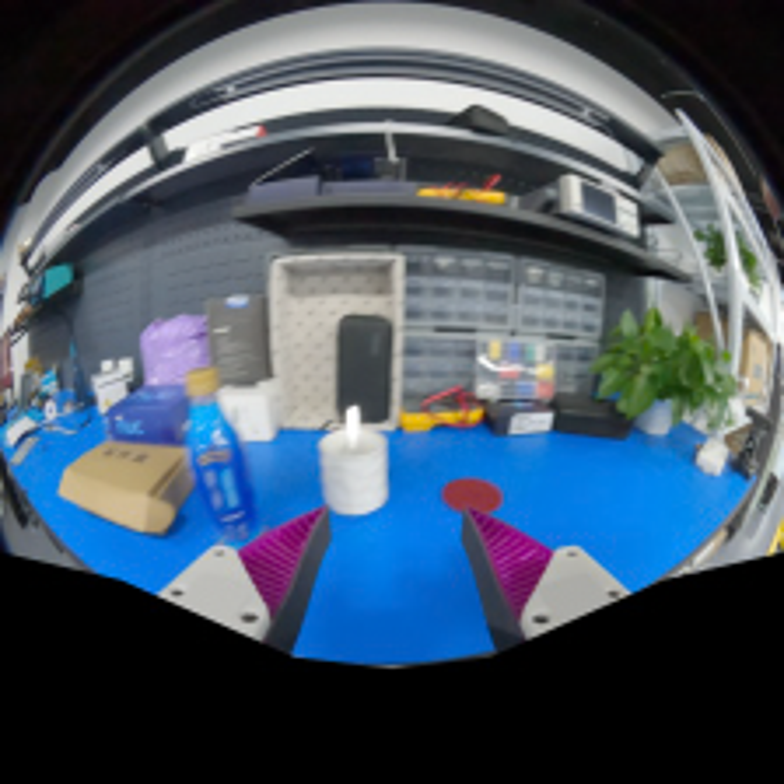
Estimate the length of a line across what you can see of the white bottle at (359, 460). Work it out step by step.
Physical size ≈ 8.4 cm
Edge pixels: (320, 460), (386, 460)
Apparent size = 386 - 320 = 66 px
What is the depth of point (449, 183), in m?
0.68
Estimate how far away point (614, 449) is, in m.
0.52
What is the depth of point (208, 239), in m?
0.72
